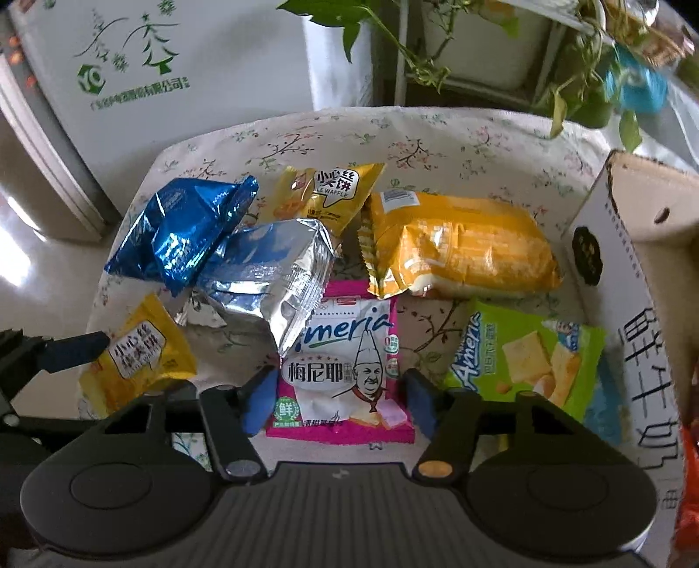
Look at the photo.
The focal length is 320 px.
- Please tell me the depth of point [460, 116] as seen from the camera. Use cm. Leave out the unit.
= 30.3
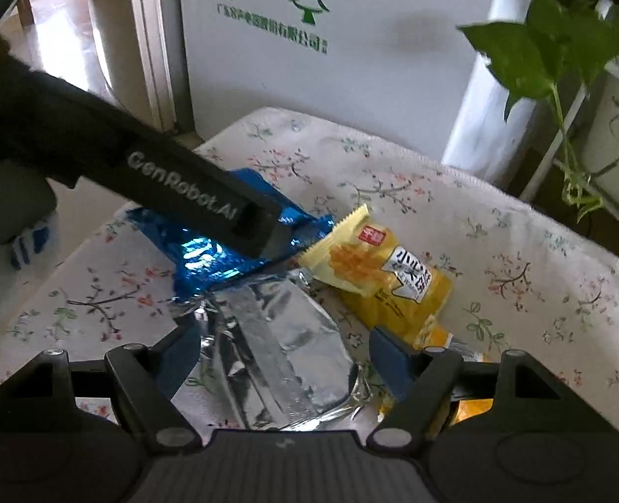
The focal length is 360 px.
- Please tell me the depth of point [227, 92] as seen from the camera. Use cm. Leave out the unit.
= 52.8
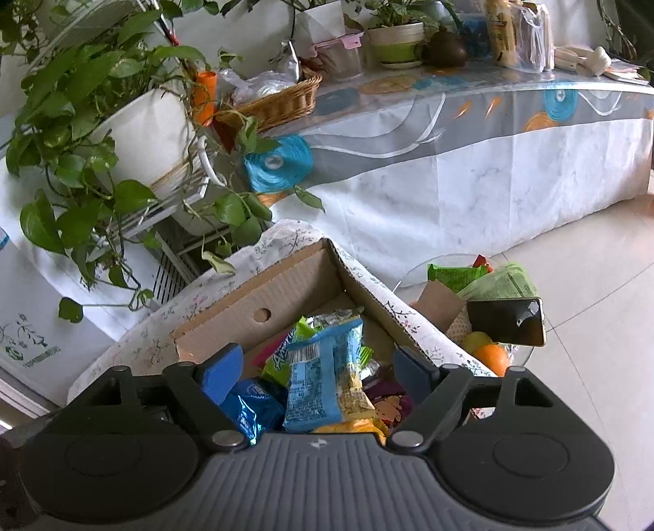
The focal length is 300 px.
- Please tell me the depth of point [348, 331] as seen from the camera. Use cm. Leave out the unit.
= 22.7
